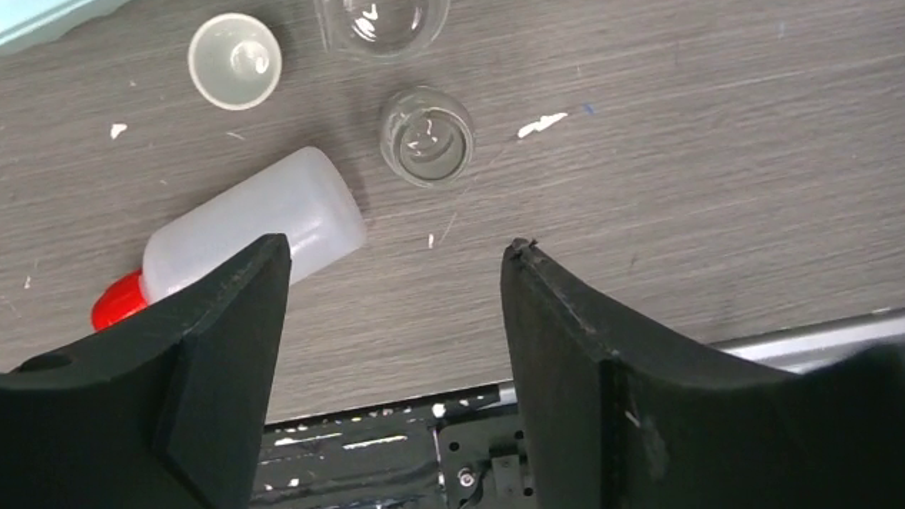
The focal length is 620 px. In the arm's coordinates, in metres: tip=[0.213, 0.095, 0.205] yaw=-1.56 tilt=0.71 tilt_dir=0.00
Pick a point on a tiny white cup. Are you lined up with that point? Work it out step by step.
Tiny white cup: at (235, 60)
Going straight down, the gripper lands at: (392, 149)
Offset right in the picture ≈ -0.078 m
Offset up in the picture ≈ 0.049 m
Picture right, in the arm's axes = (cos(yaw), sin(yaw)) = (cos(-1.56), sin(-1.56)) = (0.011, -1.000)
Picture up, in the arm's axes = (-sin(yaw), cos(yaw)) = (1.000, 0.011)
Move = offset right × picture right + offset up × picture up = -0.078 × (0.011, -1.000) + 0.049 × (1.000, 0.011) = (0.048, 0.079) m
Target = tip + move = (0.213, 0.095) + (0.048, 0.079) = (0.261, 0.174) m
Distance to move = √(0.048² + 0.079²) = 0.092 m
Lined up (within 0.02 m)? 0.092 ≥ 0.02, so no
